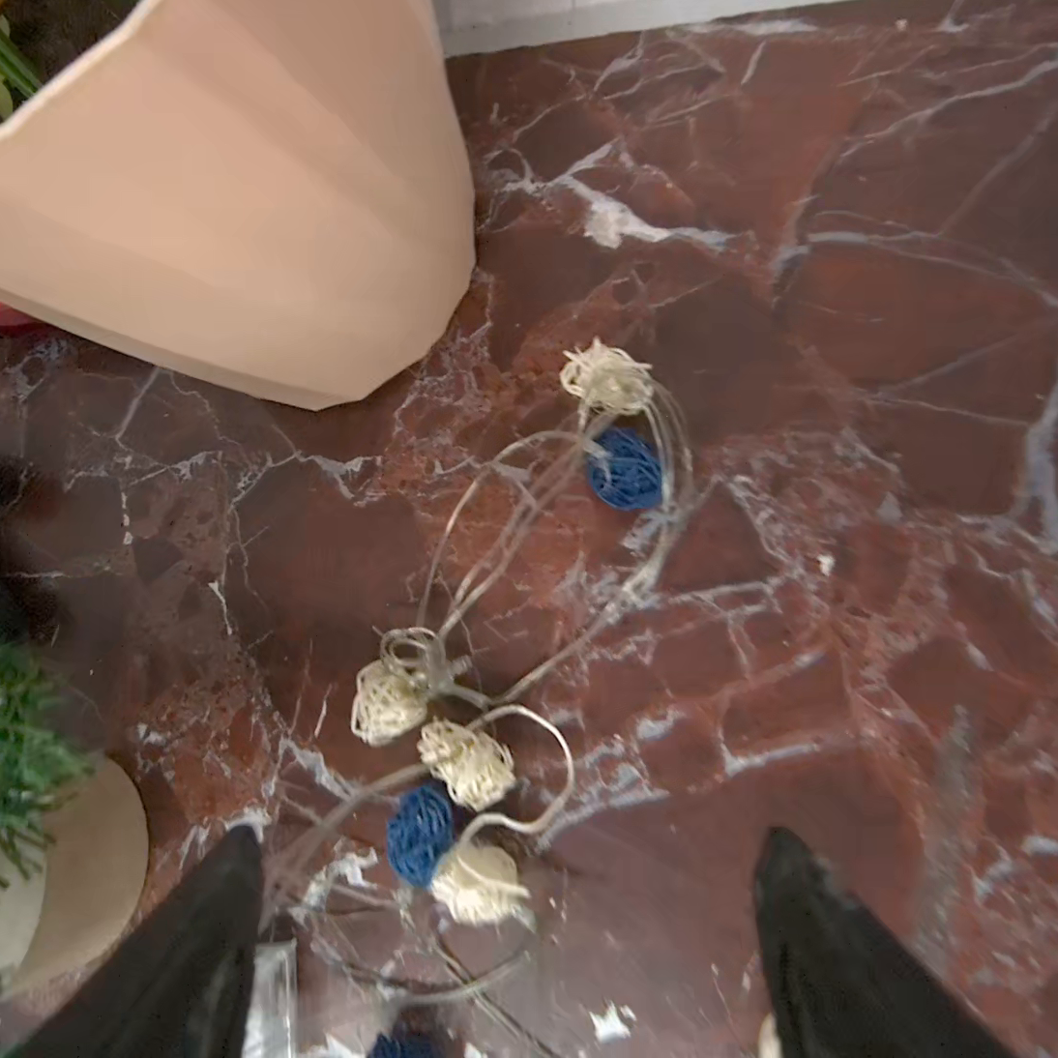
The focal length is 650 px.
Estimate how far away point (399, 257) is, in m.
0.241
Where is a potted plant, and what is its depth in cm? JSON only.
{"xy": [217, 197], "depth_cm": 16.9}
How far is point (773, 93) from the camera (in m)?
0.292
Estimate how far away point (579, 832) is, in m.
0.239
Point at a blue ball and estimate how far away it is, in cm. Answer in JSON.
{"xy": [623, 475], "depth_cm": 24.3}
